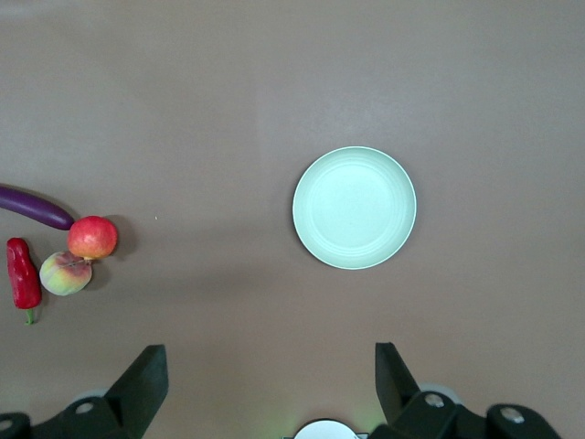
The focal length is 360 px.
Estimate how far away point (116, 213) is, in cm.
67.4
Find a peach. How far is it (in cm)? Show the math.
Pixel: (66, 272)
Endpoints: (55, 294), (74, 255)
Apparent size = √((74 - 55)² + (294 - 255)²) = 43 px
Actual size ≈ 7.6 cm
Depth = focal length × actual size / apparent size = 360 × 7.6 / 43 = 63.6 cm
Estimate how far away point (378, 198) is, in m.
0.661
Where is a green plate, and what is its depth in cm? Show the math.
Pixel: (354, 203)
Endpoints: (292, 208), (416, 208)
Apparent size = 416 - 292 = 124 px
Actual size ≈ 22.7 cm
Depth = focal length × actual size / apparent size = 360 × 22.7 / 124 = 65.9 cm
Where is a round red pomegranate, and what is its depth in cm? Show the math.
Pixel: (92, 238)
Endpoints: (92, 216), (92, 258)
Apparent size = 258 - 216 = 42 px
Actual size ≈ 7.5 cm
Depth = focal length × actual size / apparent size = 360 × 7.5 / 42 = 64.3 cm
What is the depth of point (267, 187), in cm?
66.6
